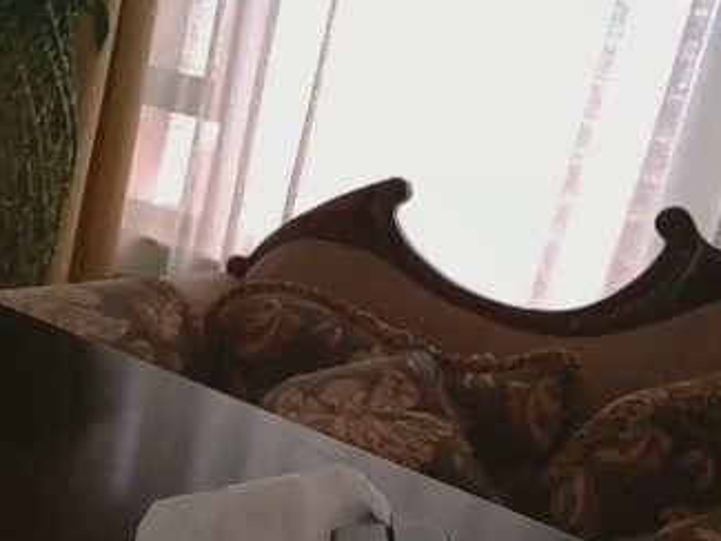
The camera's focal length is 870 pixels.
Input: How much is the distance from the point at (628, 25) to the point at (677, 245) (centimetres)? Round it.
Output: Straight line: 79 cm.
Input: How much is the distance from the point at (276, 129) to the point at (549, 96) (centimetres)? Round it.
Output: Straight line: 79 cm.
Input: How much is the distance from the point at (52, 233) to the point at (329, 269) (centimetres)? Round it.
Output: Straight line: 79 cm.
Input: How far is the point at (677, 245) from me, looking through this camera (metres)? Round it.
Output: Somewhere near 1.59 m.
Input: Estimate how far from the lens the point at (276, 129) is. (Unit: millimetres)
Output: That's 2561 mm.
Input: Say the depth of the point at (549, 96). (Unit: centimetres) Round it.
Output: Roughly 224 cm.
